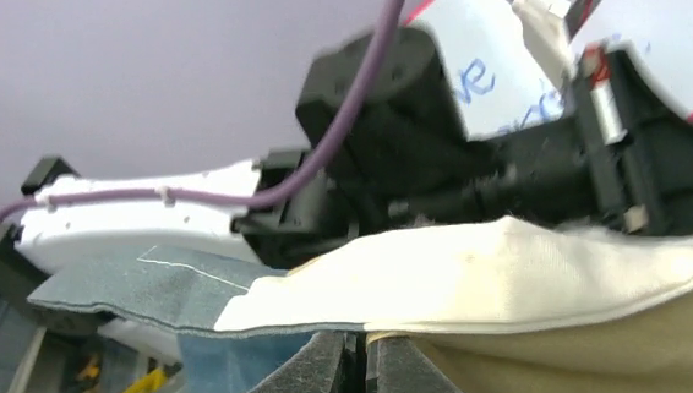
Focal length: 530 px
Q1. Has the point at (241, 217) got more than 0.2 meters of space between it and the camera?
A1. Yes.

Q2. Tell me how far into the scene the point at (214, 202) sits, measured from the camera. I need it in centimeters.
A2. Depth: 32.8 centimeters.

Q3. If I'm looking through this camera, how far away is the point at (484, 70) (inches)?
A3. Approximately 24.8 inches.

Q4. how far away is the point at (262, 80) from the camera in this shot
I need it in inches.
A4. Around 27.7 inches.

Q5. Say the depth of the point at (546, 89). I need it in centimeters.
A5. Around 60.7 centimeters.

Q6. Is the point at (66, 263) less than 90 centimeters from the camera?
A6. Yes.

